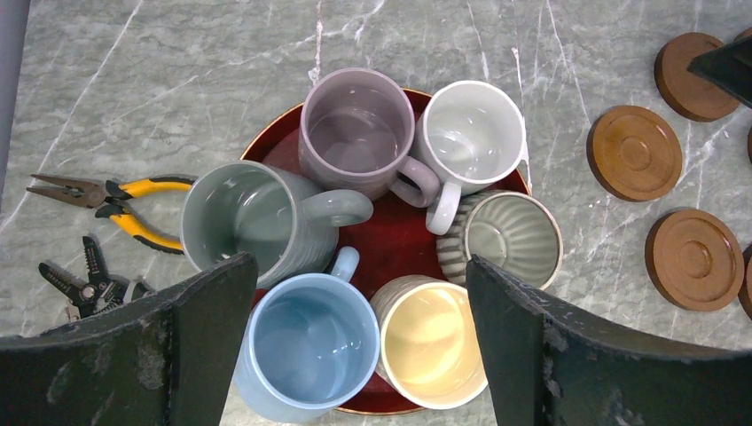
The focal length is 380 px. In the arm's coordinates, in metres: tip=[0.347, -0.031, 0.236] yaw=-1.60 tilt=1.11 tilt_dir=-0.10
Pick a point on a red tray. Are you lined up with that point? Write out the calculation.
Red tray: at (393, 240)
Going straight down, the gripper lands at: (340, 279)
Gap right in the image ~ 0.055 m
Gap up in the image ~ 0.044 m
Image right, in the arm's axes = (cos(yaw), sin(yaw)) = (cos(-1.60), sin(-1.60)) = (-0.029, -1.000)
Image up, in the arm's axes = (-sin(yaw), cos(yaw)) = (1.000, -0.029)
Move = gap right * image right + gap up * image up = 0.055 * (-0.029, -1.000) + 0.044 * (1.000, -0.029) = (0.042, -0.056) m
Goal = tip + move = (0.347, -0.031) + (0.042, -0.056) = (0.389, -0.087) m
Distance to move = sqrt(0.042**2 + (-0.056)**2) = 0.070 m
Lined up (within 0.02 m)? 0.070 >= 0.02, so no
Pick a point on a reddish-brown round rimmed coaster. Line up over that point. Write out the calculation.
Reddish-brown round rimmed coaster: at (693, 250)
Going straight down, the gripper lands at: (340, 279)
Gap right in the image ~ 0.385 m
Gap up in the image ~ 0.040 m
Image right, in the arm's axes = (cos(yaw), sin(yaw)) = (cos(-1.60), sin(-1.60)) = (-0.029, -1.000)
Image up, in the arm's axes = (-sin(yaw), cos(yaw)) = (1.000, -0.029)
Move = gap right * image right + gap up * image up = 0.385 * (-0.029, -1.000) + 0.040 * (1.000, -0.029) = (0.029, -0.386) m
Goal = tip + move = (0.347, -0.031) + (0.029, -0.386) = (0.376, -0.417) m
Distance to move = sqrt(0.029**2 + (-0.386)**2) = 0.387 m
Already lined up (within 0.02 m)? 0.387 >= 0.02, so no
